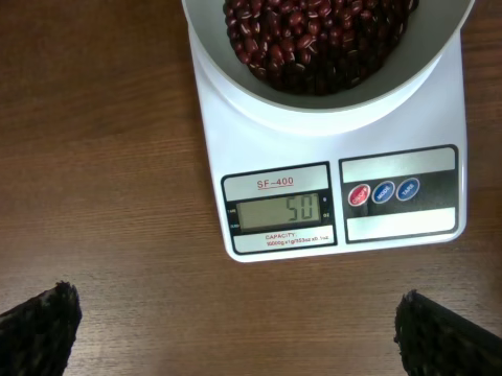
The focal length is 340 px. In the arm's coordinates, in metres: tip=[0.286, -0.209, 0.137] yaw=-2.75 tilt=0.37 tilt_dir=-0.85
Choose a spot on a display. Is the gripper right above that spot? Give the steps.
Display: at (281, 212)
Where the gripper would land: (266, 219)
Error right in the image ≈ 0.010 m
Error up in the image ≈ 0.006 m
Image right, in the arm's axes = (cos(yaw), sin(yaw)) = (cos(-2.75), sin(-2.75)) = (-0.924, -0.382)
Image up, in the arm's axes = (-sin(yaw), cos(yaw)) = (0.382, -0.924)
Move = error right × image right + error up × image up = 0.010 × (-0.924, -0.382) + 0.006 × (0.382, -0.924) = (-0.007, -0.009) m
Goal = tip + move = (0.286, -0.209) + (-0.007, -0.009) = (0.279, -0.218) m
Distance to move = √((-0.007)² + (-0.009)²) = 0.011 m
Lined up (within 0.02 m)? 0.011 < 0.02, so yes
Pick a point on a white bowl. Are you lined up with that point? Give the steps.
White bowl: at (401, 77)
Where the gripper would land: (266, 219)
Error right in the image ≈ 0.060 m
Error up in the image ≈ 0.076 m
Image right, in the arm's axes = (cos(yaw), sin(yaw)) = (cos(-2.75), sin(-2.75)) = (-0.924, -0.382)
Image up, in the arm's axes = (-sin(yaw), cos(yaw)) = (0.382, -0.924)
Move = error right × image right + error up × image up = 0.060 × (-0.924, -0.382) + 0.076 × (0.382, -0.924) = (-0.026, -0.093) m
Goal = tip + move = (0.286, -0.209) + (-0.026, -0.093) = (0.260, -0.302) m
Distance to move = √((-0.026)² + (-0.093)²) = 0.097 m
Lined up (within 0.02 m)? 0.097 ≥ 0.02, so no
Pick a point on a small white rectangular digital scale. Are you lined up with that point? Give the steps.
Small white rectangular digital scale: at (354, 191)
Where the gripper would land: (266, 219)
Error right in the image ≈ 0.054 m
Error up in the image ≈ 0.020 m
Image right, in the arm's axes = (cos(yaw), sin(yaw)) = (cos(-2.75), sin(-2.75)) = (-0.924, -0.382)
Image up, in the arm's axes = (-sin(yaw), cos(yaw)) = (0.382, -0.924)
Move = error right × image right + error up × image up = 0.054 × (-0.924, -0.382) + 0.020 × (0.382, -0.924) = (-0.042, -0.039) m
Goal = tip + move = (0.286, -0.209) + (-0.042, -0.039) = (0.244, -0.248) m
Distance to move = √((-0.042)² + (-0.039)²) = 0.057 m
Lined up (within 0.02 m)? 0.057 ≥ 0.02, so no
